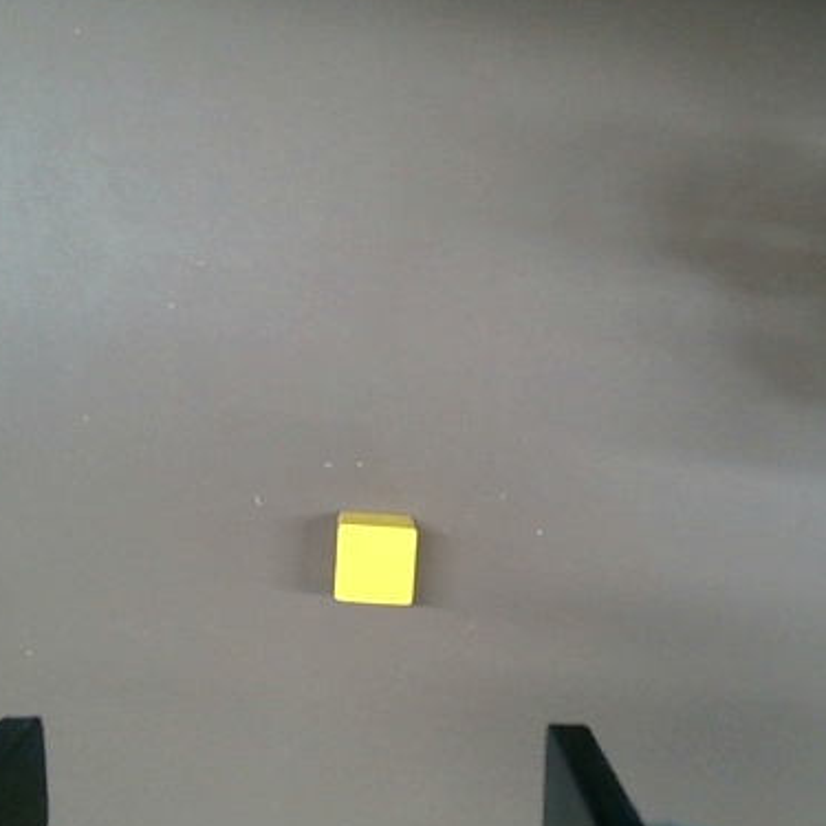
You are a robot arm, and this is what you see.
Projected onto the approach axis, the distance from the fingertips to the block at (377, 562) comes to 0.365 m.
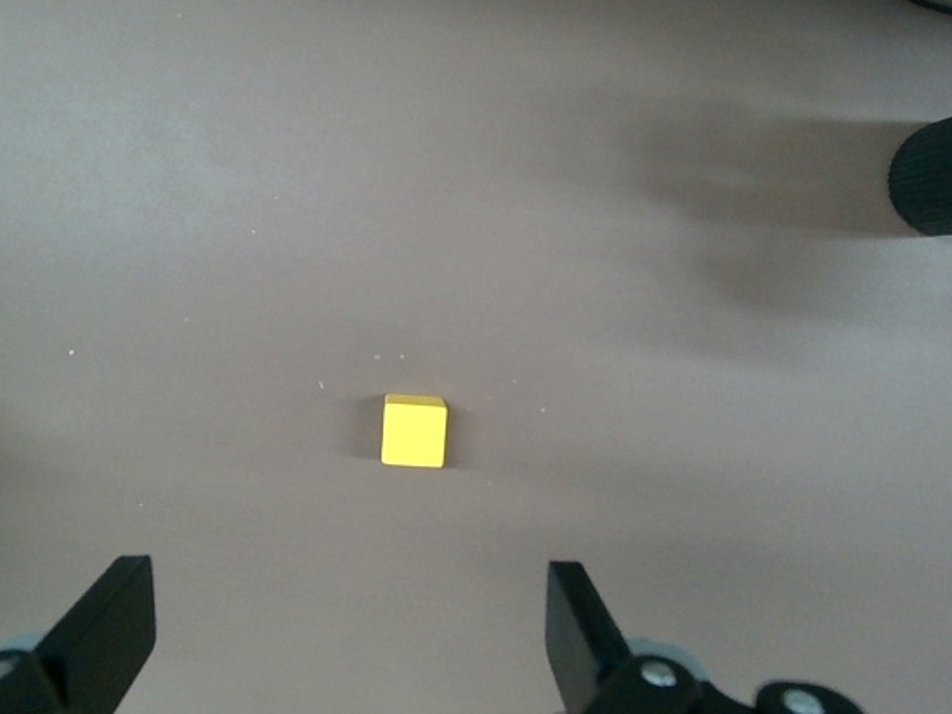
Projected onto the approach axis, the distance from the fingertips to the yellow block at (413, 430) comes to 0.367 m.
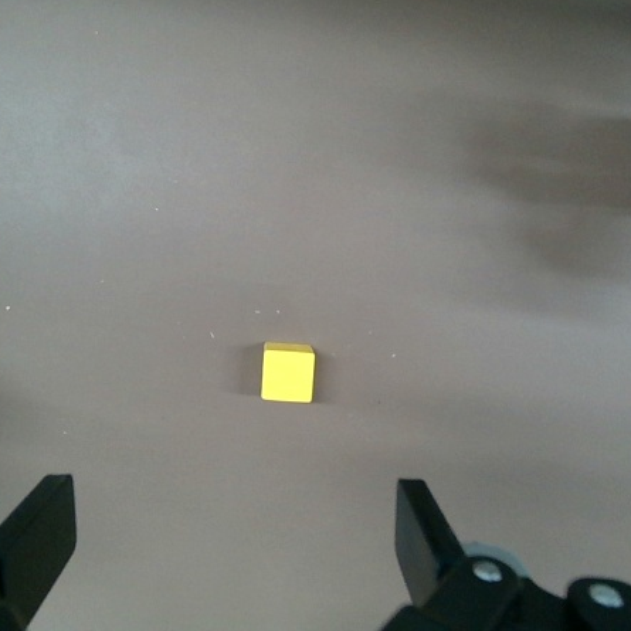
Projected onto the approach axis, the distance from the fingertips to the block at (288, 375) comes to 0.366 m.
